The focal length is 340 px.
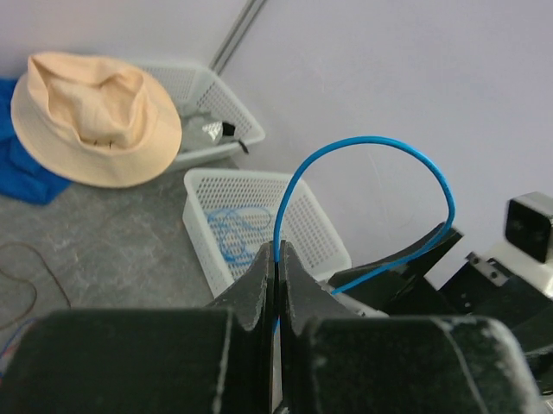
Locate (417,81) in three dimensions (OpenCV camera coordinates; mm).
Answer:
(268, -250, 660)

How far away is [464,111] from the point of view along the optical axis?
0.628m

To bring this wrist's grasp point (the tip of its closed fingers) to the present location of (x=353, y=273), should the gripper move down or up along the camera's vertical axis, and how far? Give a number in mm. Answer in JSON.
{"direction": "down", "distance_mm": 35}

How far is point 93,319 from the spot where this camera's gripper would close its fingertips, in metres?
0.117

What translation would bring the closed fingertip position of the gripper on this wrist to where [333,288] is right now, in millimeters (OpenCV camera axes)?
(44, 47, 129)

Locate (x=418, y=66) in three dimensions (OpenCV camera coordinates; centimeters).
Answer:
(26.7, -27.6, 65.4)

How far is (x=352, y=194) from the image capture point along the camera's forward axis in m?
0.789

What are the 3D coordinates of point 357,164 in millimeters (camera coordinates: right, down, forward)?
(172, -100, 766)

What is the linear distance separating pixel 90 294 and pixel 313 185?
1.751 ft

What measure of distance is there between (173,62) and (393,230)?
648 mm

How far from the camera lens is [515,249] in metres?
0.261

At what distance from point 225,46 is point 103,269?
627 mm

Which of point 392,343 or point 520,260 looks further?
point 520,260

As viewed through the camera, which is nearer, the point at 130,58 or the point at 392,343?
the point at 392,343

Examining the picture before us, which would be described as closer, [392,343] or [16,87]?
[392,343]

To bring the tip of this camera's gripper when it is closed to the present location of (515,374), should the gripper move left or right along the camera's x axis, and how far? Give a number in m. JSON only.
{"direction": "right", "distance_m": 0.022}

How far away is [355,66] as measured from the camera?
2.360 feet

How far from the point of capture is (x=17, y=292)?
0.432 meters

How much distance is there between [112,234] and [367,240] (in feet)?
1.762

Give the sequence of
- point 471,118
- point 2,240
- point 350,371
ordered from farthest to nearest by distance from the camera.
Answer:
1. point 471,118
2. point 2,240
3. point 350,371

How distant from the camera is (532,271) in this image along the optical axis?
0.241 meters

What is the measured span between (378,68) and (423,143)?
0.182 metres

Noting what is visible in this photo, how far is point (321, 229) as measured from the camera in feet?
2.624

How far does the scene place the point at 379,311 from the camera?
0.989 feet

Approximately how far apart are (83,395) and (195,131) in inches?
28.51

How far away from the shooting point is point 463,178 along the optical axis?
655 mm

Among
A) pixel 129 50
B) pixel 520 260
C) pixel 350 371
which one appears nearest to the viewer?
pixel 350 371
